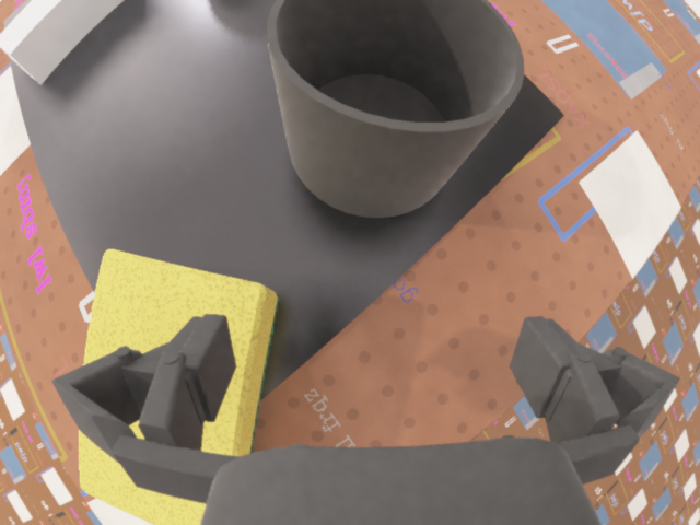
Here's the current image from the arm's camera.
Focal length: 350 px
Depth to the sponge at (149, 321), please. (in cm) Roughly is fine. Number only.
12
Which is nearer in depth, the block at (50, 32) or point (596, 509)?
block at (50, 32)
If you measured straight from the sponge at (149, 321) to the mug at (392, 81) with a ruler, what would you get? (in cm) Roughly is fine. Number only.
17
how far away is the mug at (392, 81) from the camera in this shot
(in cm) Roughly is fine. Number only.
18
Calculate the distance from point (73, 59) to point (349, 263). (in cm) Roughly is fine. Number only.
27
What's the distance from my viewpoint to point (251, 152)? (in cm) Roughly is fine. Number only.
17
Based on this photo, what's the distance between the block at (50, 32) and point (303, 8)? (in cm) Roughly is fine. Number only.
22
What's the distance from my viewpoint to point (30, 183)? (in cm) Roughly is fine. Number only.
16
